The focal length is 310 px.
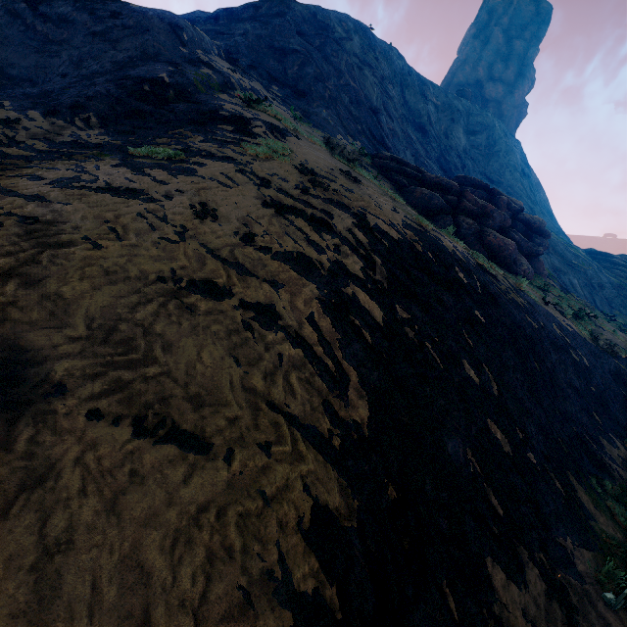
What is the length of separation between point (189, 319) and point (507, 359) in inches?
301

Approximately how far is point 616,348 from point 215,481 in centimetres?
1774

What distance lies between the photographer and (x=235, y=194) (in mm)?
5918

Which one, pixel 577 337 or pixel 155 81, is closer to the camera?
pixel 155 81

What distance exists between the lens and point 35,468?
177 centimetres

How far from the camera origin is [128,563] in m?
1.60

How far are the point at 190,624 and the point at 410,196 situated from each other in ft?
56.6

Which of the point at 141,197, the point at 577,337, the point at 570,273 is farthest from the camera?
the point at 570,273

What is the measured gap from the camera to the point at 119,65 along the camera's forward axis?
13.6 metres

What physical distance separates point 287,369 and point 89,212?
3443 mm

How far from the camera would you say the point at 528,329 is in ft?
32.4

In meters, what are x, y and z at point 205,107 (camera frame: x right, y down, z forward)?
(-3.92, -7.47, 11.35)

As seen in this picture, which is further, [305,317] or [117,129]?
[117,129]

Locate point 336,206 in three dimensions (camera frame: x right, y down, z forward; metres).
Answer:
(0.54, -2.50, 7.30)

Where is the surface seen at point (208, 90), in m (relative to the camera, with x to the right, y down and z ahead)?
(-4.48, -9.48, 13.34)

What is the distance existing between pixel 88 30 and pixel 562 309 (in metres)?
26.9

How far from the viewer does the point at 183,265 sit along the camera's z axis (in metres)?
3.74

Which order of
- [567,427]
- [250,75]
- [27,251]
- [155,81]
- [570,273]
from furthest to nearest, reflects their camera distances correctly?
[570,273], [250,75], [155,81], [567,427], [27,251]

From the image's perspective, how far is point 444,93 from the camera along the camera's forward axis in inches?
1793

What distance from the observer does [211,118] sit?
10.9 meters

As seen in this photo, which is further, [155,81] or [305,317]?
[155,81]

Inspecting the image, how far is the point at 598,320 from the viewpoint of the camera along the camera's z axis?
17.9m

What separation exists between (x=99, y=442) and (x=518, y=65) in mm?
87282
